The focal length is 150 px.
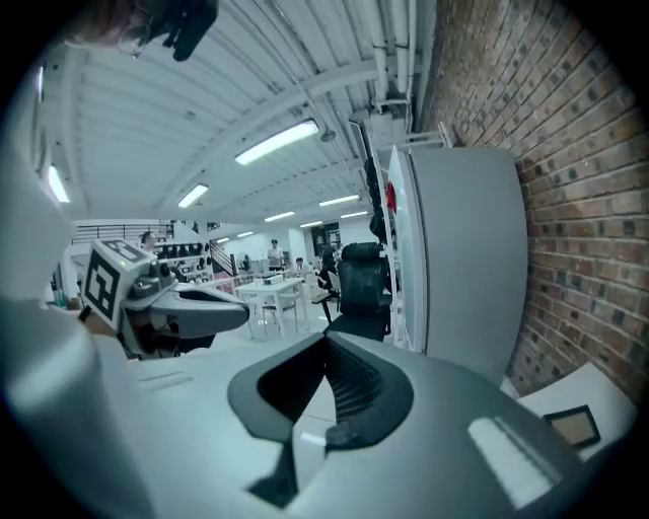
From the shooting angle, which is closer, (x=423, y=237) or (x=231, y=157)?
(x=423, y=237)

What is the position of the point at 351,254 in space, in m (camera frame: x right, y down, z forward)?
(0.265, -0.030, 1.545)

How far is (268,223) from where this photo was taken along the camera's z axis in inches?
163.21

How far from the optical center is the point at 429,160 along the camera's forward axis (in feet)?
1.486

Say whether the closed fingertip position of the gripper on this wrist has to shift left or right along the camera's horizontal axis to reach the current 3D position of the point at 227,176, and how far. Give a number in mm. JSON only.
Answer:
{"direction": "left", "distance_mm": 1975}

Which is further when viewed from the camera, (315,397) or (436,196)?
(315,397)

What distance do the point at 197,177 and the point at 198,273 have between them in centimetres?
287.1

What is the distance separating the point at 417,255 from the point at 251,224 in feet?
14.336

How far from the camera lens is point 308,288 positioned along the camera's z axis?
11.780 feet

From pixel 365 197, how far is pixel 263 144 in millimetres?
2946

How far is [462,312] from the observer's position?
46.9cm

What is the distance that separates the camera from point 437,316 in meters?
0.508

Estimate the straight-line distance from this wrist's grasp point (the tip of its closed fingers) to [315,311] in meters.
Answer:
2.997

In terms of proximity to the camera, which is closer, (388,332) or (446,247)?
(446,247)

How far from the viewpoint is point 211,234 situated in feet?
13.746

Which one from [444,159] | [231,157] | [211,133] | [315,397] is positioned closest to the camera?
[444,159]

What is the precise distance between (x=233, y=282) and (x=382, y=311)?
3.739 meters

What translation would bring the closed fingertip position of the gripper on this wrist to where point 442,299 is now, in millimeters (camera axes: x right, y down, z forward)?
(461, 109, 390)

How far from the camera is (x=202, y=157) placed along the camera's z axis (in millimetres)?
1707

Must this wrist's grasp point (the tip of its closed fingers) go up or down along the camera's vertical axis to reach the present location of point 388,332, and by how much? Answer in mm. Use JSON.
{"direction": "down", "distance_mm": 594}

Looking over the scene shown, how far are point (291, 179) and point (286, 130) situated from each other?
77.75 inches

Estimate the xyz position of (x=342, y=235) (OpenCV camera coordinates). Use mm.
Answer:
(482, -641, 4341)

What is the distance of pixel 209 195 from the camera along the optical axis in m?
3.028

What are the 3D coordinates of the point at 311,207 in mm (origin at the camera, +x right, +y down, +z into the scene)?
(-371, -1378, 4018)

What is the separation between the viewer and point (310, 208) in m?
4.035

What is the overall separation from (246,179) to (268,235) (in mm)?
1656

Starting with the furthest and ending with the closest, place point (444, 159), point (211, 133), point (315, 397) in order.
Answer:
point (211, 133) → point (315, 397) → point (444, 159)
